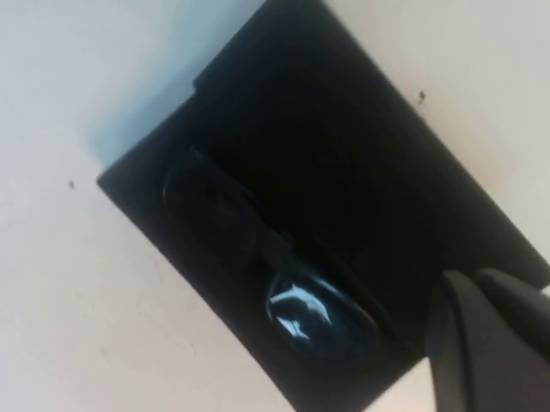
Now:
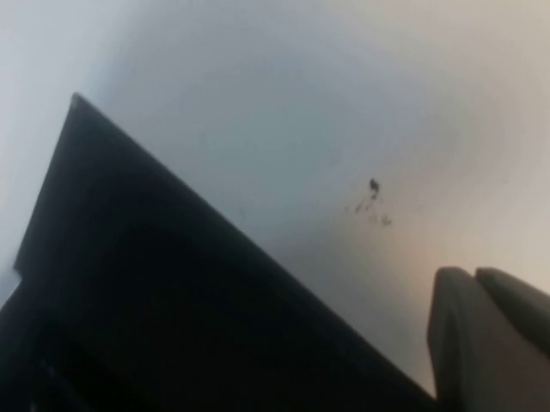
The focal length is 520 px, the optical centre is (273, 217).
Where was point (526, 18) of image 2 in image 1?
[548, 23]
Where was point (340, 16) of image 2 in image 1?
out of view
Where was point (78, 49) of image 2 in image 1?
out of view
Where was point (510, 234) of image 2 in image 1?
[505, 149]
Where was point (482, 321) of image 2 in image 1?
on the gripper
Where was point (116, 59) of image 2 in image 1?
out of view
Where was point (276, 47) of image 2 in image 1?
out of view
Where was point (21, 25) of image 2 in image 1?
out of view
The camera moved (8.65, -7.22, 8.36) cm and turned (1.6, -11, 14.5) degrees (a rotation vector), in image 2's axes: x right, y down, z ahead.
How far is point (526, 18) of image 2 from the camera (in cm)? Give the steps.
In image 1: (548, 23)
Lens distortion: small
With the camera's turn undone = (548, 23) rotated by (-1.6, 11, -14.5) degrees = (620, -66)
Parallax in x = 620 - 526 = 94 px
Pixels from centre = 620 - 273 = 347 px
Depth = (focal length * move right - pixels from centre * move ahead) / parallax = (520 * 8.65 - 347 * 8.36) / 94 = (4498 - 2900.92) / 94 = 1597.08 / 94 = 17.0 cm
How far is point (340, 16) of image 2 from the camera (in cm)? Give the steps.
In image 1: out of view, so can't triangulate
Estimated depth ≈ 18.8 cm
